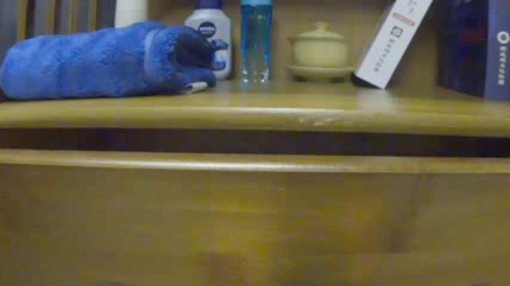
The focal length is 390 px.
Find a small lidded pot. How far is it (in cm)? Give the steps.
Position in the image: (319, 46)
Edge pixels: (290, 51), (348, 51)
Size in pixels = 348 - 290 = 58 px
Real size ≈ 6.7 cm
Depth = focal length * real size / size in pixels = 390 * 6.7 / 58 = 45.1 cm
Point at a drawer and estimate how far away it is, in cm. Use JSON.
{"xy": [295, 234], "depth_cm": 15.1}
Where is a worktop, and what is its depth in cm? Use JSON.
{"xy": [307, 112], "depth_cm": 20.4}
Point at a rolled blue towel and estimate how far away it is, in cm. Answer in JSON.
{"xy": [105, 62], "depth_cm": 24.0}
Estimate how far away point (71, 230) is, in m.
0.15
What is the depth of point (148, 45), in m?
0.25
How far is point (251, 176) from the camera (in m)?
0.14
